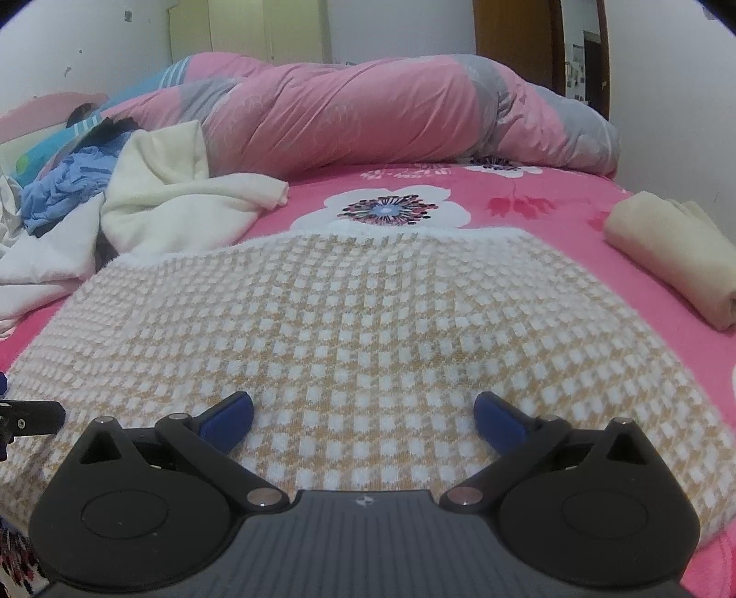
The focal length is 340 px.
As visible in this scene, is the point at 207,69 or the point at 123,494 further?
the point at 207,69

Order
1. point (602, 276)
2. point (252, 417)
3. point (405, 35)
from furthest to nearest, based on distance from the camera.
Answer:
point (405, 35) → point (602, 276) → point (252, 417)

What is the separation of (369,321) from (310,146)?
0.530 metres

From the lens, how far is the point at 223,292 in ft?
0.692

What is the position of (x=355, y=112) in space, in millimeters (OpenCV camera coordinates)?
(-12, -385, 563)

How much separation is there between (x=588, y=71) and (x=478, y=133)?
1944 millimetres

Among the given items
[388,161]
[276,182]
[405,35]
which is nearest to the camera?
[276,182]

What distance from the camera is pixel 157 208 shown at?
1.264ft

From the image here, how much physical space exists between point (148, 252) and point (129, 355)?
206 mm

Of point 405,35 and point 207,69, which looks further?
point 405,35

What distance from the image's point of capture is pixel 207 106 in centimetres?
52.6

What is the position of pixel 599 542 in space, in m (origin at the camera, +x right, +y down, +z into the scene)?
(0.039, 0.037, 0.037)

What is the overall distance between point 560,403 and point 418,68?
0.710 metres

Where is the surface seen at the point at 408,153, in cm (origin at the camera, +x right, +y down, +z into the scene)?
(9.6, -34.0, 65.3)

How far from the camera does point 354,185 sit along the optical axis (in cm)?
58.1

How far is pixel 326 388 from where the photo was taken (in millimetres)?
158

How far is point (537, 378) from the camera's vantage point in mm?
141

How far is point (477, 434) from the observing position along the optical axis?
0.135 m

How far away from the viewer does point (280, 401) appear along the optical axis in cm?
15.2

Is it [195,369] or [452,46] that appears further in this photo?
[452,46]

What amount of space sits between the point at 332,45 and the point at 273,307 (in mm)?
2466

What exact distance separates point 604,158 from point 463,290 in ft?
2.854

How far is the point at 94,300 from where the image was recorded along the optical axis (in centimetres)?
25.0
